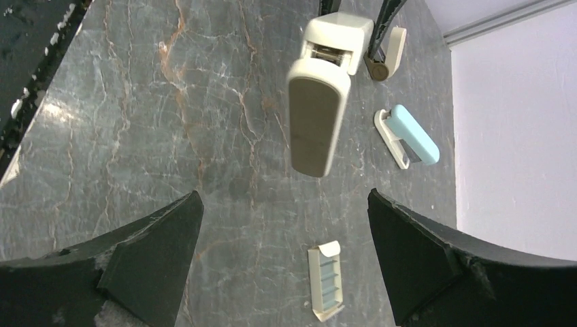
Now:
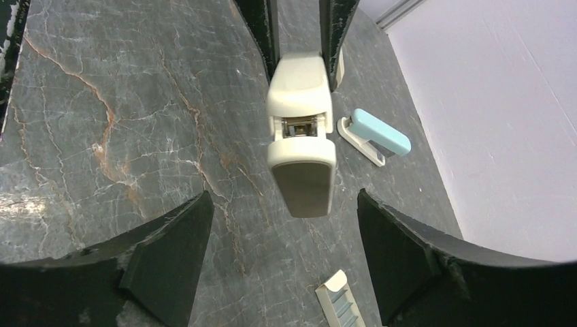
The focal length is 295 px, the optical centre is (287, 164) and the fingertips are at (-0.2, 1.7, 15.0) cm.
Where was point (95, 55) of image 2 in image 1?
out of view
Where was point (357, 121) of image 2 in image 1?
[395, 116]
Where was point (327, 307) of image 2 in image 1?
[314, 268]
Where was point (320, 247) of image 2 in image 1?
[324, 215]
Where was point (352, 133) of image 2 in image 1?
[386, 127]
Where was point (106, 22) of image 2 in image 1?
out of view
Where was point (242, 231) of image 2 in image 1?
[261, 170]
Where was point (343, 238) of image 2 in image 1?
[348, 217]
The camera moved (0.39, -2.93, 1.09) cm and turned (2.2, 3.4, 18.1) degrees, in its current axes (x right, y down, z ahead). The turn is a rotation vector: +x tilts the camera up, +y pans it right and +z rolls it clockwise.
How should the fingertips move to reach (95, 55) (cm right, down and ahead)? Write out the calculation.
In image 1: out of view, so can't triangulate
Depth ≈ 19.9 cm
Right of the camera ≈ -13.1 cm
Down from the camera ≈ -7.4 cm
From the fingertips = (right, down, depth) − fingertips = (-13.1, -7.4, 19.9) − (-0.2, 1.7, 15.0) = (-12.9, -9.1, 4.9) cm
Is that point where the fingertips would close? no
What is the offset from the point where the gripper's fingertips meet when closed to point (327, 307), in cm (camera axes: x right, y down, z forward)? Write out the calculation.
In image 1: (314, 268)
Lens distortion: small
With the camera's turn undone = (314, 268) rotated by (-2.2, -3.4, -18.1) degrees = (330, 269)
Disparity in y = 269 − 307 = -38 px
Pixels from centre = 269 − 164 = 105 px
Depth = (focal length × move down − pixels from centre × move ahead) ÷ disparity = (295 × (-2.93) − 105 × 1.09) ÷ (-38) = (-864.35 − 114.45) ÷ (-38) = -978.8 ÷ (-38) = 25.8 cm
Right of the camera = (x − centre x) × depth ÷ focal length = (327 − 287) × 25.8 ÷ 295 = 3.5 cm
Down from the camera = (y − centre y) × depth ÷ focal length = (307 − 164) × 25.8 ÷ 295 = 12.5 cm
From the fingertips = (right, down, depth) − fingertips = (3.5, 12.5, 25.8) − (-0.2, 1.7, 15.0) = (3.7, 10.8, 10.8) cm
Is that point where the fingertips would close? no
